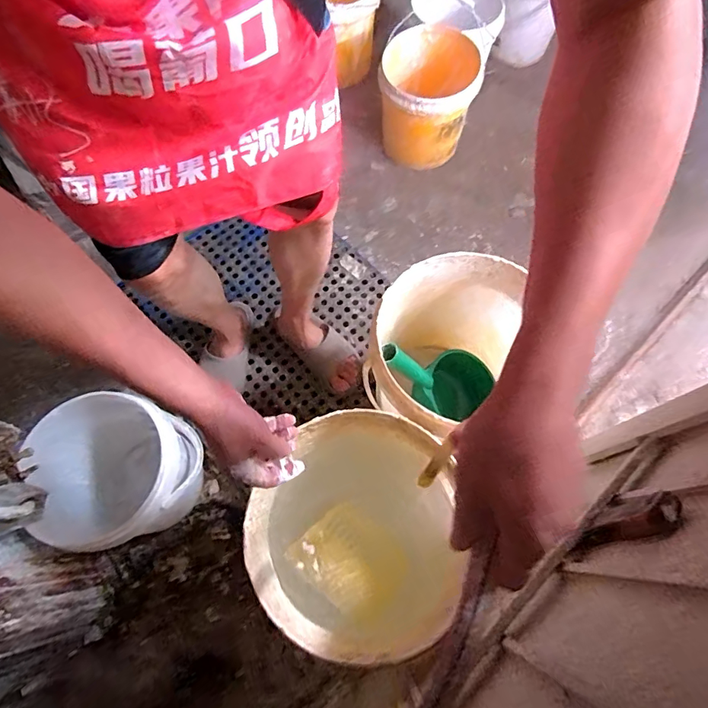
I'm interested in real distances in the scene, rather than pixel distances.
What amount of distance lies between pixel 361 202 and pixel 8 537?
1129 millimetres

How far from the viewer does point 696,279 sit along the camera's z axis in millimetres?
1192

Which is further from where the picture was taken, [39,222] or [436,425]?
[436,425]

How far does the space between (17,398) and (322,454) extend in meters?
0.850

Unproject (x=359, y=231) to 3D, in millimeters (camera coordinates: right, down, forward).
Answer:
(16, -355, 1263)

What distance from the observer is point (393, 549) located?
2.152 ft

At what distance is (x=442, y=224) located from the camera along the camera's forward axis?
50.65 inches

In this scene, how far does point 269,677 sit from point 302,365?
0.618 metres

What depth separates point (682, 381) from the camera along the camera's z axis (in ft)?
3.522

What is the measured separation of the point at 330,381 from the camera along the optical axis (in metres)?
1.022

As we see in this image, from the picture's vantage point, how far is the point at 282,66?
48.9 centimetres

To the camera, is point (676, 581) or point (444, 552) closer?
point (676, 581)

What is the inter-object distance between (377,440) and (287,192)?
39.7 cm

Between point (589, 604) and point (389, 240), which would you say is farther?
point (389, 240)

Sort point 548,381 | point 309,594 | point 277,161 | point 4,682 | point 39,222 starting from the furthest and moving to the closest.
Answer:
point 4,682 → point 309,594 → point 277,161 → point 39,222 → point 548,381

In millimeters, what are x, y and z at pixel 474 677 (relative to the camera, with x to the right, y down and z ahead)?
(104, 279, 389)

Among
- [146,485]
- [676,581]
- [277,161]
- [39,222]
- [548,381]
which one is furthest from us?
[146,485]

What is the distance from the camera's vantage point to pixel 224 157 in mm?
515

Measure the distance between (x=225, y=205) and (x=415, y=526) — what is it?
1.726 ft

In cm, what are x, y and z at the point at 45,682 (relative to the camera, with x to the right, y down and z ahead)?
(-56.9, 60.4, 81.8)

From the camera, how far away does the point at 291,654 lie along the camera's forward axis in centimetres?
85.7

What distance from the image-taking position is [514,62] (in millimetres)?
1440

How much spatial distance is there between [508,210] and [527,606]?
112.4cm
